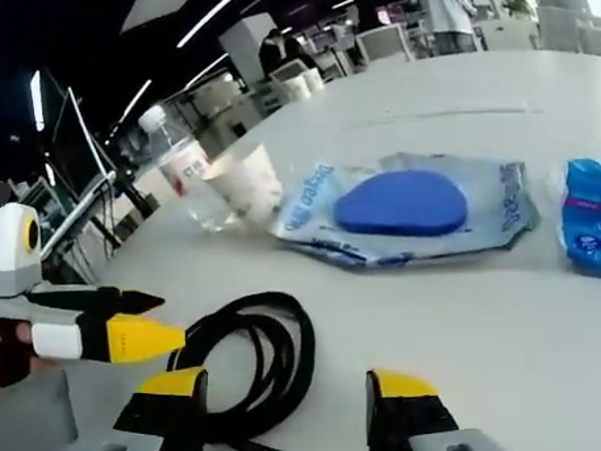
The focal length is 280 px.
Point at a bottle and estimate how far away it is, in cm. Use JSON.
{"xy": [178, 153], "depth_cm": 28.6}
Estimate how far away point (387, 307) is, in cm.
15.5
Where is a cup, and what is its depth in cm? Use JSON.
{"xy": [241, 174], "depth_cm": 24.0}
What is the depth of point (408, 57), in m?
1.867
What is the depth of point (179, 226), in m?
0.452
